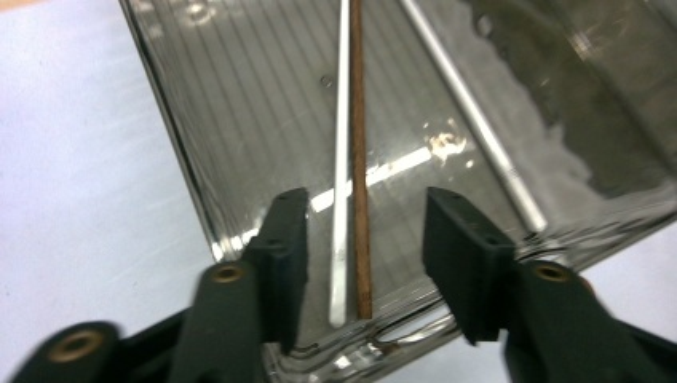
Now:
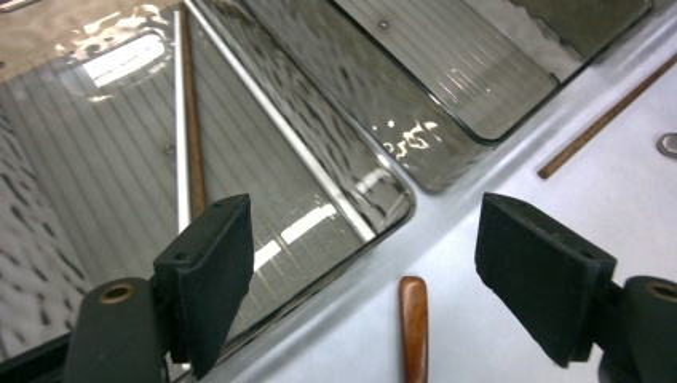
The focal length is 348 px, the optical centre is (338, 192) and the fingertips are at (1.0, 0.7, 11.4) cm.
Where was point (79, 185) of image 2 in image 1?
[225, 100]
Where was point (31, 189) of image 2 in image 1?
[177, 94]
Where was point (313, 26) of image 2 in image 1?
out of view
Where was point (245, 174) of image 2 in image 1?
[403, 124]
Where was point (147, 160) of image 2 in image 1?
[302, 87]
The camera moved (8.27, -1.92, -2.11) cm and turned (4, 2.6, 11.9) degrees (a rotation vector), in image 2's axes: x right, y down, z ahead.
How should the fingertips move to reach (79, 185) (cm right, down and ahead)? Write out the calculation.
Same point in image 1: (225, 100)
Lens distortion: small
Without the rotation = (225, 100) rotated by (-4, -2.6, -11.9) degrees = (195, 151)
Shift in x = 195 - 79 = 116 px
Pixels from centre = 195 - 338 = -143 px
Depth = (focal length * move right - pixels from centre * move ahead) / shift = (348 * 8.27 - (-143) * (-2.11)) / 116 = (2877.96 - 301.73) / 116 = 2576.23 / 116 = 22.2 cm
Right of the camera: about -16.8 cm
Down from the camera: about -0.4 cm
Offset = (right, down, depth) - fingertips = (-16.8, -0.4, 22.2) - (1.0, 0.7, 11.4) = (-17.8, -1.1, 10.8) cm
If I closed now, would that point be between the fingertips? no
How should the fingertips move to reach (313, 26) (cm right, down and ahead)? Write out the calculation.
Same point in image 1: out of view, so can't triangulate
Estimated depth: about 20.8 cm
Right of the camera = (x - centre x) * depth / focal length = (313 - 338) * 20.8 / 348 = -1.5 cm
Down from the camera = (y - centre y) * depth / focal length = (26 - 192) * 20.8 / 348 = -9.9 cm
Offset = (right, down, depth) - fingertips = (-1.5, -9.9, 20.8) - (1.0, 0.7, 11.4) = (-2.5, -10.6, 9.4) cm
If I closed now, would that point be between the fingertips? no
